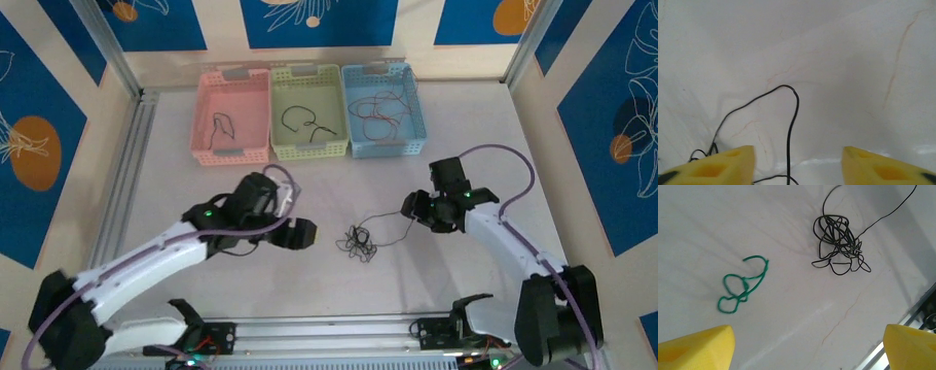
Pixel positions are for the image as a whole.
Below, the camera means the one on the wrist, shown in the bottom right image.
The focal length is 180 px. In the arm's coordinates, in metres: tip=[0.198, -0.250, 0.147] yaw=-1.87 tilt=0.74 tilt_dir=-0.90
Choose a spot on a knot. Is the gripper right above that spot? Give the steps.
Knot: pixel (838, 243)
Spot straight below the gripper: (757, 311)
Gap right in the picture ≈ 0.109 m
Gap up in the picture ≈ 0.090 m
Picture right, in the arm's axes = (cos(yaw), sin(yaw)) = (cos(-1.87), sin(-1.87)) = (-0.295, -0.956)
Picture up, in the arm's axes = (-sin(yaw), cos(yaw)) = (0.956, -0.295)
Move = gap right × picture right + gap up × picture up = 0.109 × (-0.295, -0.956) + 0.090 × (0.956, -0.295) = (0.054, -0.131) m
Goal = tip + move = (0.198, -0.250) + (0.054, -0.131) = (0.252, -0.381) m
Distance to move = √(0.054² + (-0.131)²) = 0.142 m
Lined up (within 0.02 m)? 0.142 ≥ 0.02, so no
